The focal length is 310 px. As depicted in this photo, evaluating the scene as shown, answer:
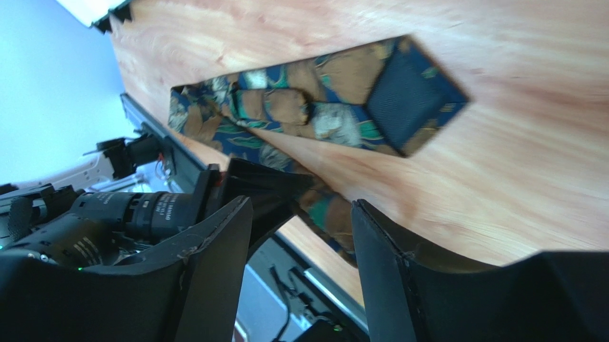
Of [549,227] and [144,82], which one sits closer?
[549,227]

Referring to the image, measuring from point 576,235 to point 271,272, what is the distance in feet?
1.27

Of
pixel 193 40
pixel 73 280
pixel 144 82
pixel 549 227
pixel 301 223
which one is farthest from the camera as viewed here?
pixel 144 82

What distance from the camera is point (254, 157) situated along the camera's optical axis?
35.0 cm

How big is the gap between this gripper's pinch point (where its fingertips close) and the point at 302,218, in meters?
0.16

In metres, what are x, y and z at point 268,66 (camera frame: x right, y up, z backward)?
(-0.032, 0.103, -0.304)

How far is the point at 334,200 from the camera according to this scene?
289 mm

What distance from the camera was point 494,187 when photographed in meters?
0.18

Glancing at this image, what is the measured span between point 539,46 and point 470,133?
5.3 cm

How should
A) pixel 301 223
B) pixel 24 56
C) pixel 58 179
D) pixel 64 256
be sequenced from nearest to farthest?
1. pixel 64 256
2. pixel 301 223
3. pixel 58 179
4. pixel 24 56

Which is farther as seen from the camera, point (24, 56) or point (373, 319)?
point (24, 56)

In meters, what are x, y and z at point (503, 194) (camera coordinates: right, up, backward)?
(0.117, -0.014, -0.176)

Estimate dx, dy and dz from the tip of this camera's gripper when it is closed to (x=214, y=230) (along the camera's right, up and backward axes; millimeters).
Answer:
(-28, -3, 49)

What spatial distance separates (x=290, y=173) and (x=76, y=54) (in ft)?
2.77

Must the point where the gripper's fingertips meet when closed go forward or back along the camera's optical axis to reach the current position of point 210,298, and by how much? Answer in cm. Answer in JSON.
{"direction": "back", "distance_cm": 6.1}

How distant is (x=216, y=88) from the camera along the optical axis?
1.311ft

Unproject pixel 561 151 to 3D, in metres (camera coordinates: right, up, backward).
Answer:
(0.127, 0.009, -0.148)

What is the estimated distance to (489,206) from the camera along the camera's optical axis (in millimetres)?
184

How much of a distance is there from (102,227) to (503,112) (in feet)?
0.94

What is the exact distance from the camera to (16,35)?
0.73 meters

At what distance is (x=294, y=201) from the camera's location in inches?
11.96

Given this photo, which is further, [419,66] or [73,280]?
[419,66]

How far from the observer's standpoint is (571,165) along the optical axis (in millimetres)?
147

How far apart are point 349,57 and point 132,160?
644mm

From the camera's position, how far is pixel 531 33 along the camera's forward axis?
0.464 feet

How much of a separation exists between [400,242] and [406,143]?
13.6 cm

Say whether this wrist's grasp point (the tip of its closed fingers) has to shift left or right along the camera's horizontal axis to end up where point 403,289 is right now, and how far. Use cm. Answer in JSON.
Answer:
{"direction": "right", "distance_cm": 2.4}
